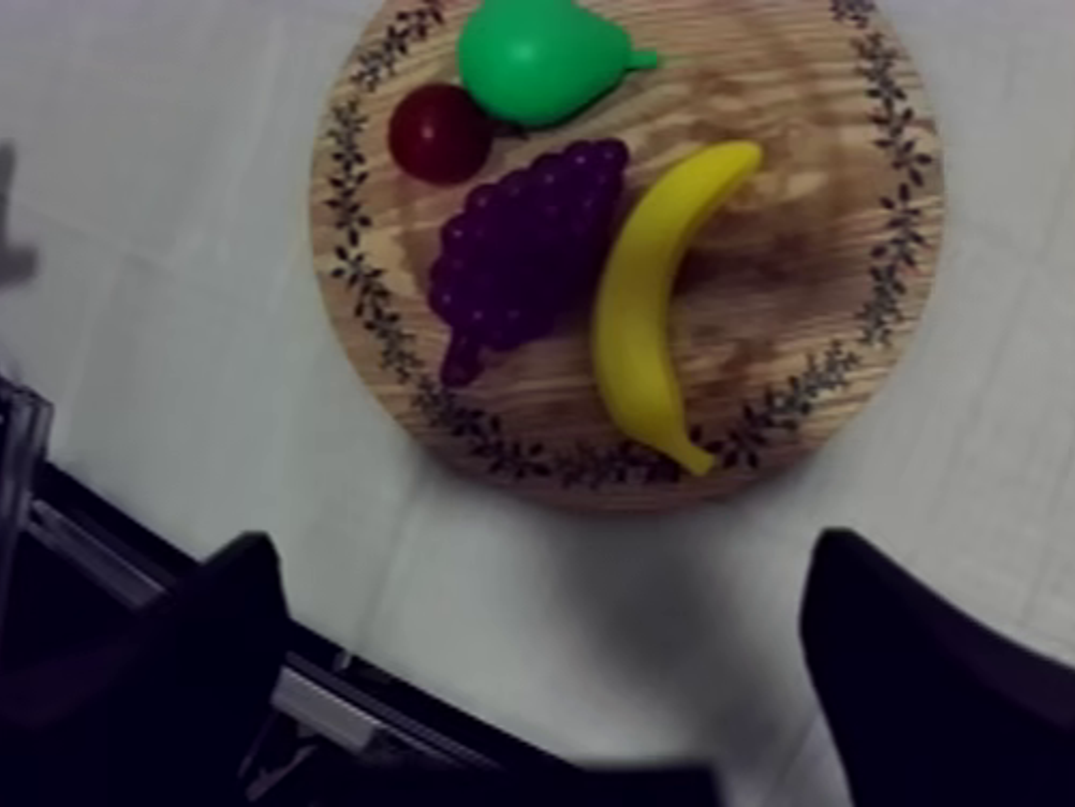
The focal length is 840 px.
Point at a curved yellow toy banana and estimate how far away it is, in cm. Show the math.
Pixel: (649, 301)
Opposite edges: (644, 443), (689, 155)
Apparent size = sqrt((689 - 644)^2 + (443 - 155)^2) = 291 px
Physical size ≈ 12.8 cm
Distance from the camera = focal length * physical size / apparent size = 840 * 12.8 / 291 = 36.9 cm
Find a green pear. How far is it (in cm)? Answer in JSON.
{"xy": [541, 54], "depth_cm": 34.2}
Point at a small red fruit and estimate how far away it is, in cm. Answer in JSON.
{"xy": [440, 129], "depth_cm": 36.1}
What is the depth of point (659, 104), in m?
0.382
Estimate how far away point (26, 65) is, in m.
0.449
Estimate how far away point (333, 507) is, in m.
0.416
